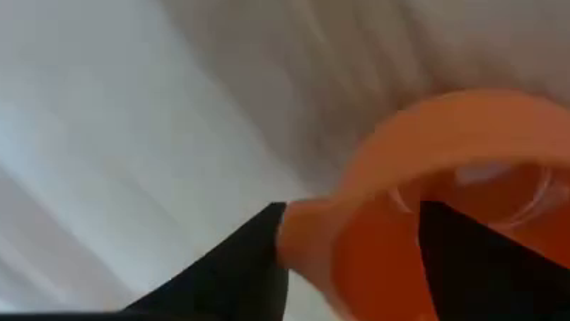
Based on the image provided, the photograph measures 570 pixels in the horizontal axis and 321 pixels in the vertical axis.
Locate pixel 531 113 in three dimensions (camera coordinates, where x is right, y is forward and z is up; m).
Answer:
(0.041, 0.074, 0.008)

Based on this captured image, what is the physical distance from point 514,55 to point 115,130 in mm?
101

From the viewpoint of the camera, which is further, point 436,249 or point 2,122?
point 2,122

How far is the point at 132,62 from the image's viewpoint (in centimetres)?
11.2

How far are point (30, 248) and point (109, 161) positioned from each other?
69 mm

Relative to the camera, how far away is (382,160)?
7.7cm

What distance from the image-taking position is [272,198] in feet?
0.41

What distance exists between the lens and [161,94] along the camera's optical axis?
0.12 metres

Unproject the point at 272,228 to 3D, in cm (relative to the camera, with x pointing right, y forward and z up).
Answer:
(-0.2, 9.0, -1.3)

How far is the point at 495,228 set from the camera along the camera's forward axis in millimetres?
107

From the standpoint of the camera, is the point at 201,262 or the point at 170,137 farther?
the point at 170,137

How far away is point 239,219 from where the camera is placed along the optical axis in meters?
0.14

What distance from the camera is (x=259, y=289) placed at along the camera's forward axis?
0.07 m

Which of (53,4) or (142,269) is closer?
(53,4)

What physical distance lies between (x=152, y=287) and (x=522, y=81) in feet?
0.46

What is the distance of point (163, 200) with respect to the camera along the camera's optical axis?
13.9 cm

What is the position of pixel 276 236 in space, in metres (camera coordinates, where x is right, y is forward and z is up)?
(-0.001, 0.086, -0.014)

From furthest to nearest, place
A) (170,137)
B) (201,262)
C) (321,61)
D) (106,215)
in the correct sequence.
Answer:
(106,215)
(170,137)
(321,61)
(201,262)

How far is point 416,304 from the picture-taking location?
10.5 cm

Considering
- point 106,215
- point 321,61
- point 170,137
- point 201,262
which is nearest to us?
point 201,262

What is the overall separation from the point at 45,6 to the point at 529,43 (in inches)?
4.20

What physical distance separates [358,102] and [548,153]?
4.5 cm

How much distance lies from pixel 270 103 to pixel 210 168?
0.03 m
